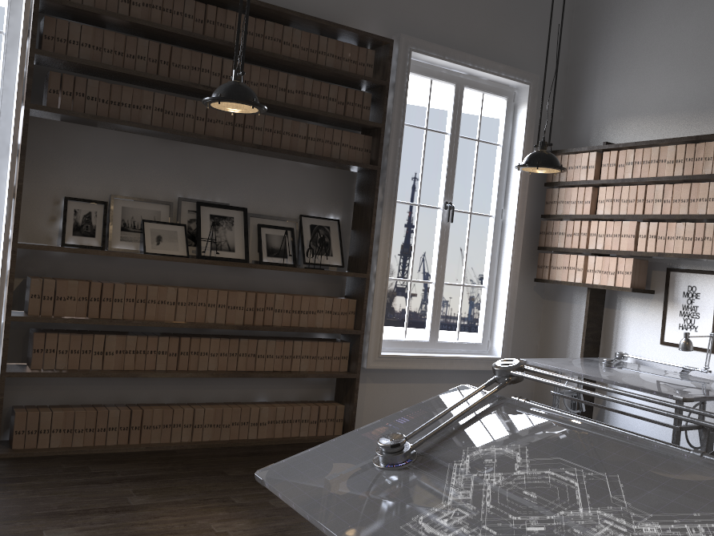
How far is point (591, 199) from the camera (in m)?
5.69
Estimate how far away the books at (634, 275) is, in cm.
534.7
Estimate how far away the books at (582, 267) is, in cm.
573.4
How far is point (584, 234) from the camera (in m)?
5.70
